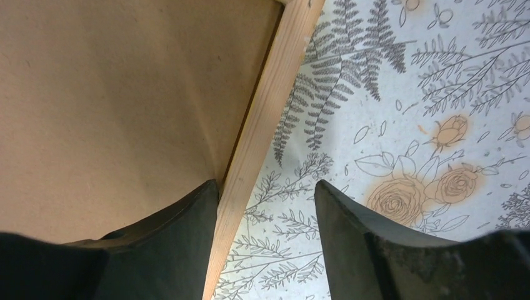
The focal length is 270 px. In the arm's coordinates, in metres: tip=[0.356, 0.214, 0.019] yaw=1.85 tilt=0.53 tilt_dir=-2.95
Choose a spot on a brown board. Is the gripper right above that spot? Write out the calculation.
Brown board: pixel (129, 74)
Where the gripper would land: (265, 174)
Gap right in the picture ≈ -0.066 m
Gap up in the picture ≈ 0.060 m
Picture right, in the arm's axes = (cos(yaw), sin(yaw)) = (cos(1.85), sin(1.85)) = (-0.276, 0.961)
Picture up, in the arm's axes = (-sin(yaw), cos(yaw)) = (-0.961, -0.276)
Move = gap right * picture right + gap up * picture up = -0.066 * (-0.276, 0.961) + 0.060 * (-0.961, -0.276) = (-0.039, -0.080) m
New position = tip + move = (0.356, 0.214) + (-0.039, -0.080) = (0.317, 0.134) m
Length of the move = sqrt((-0.039)^2 + (-0.080)^2) = 0.089 m
Lined up (within 0.02 m)? 0.089 >= 0.02, so no
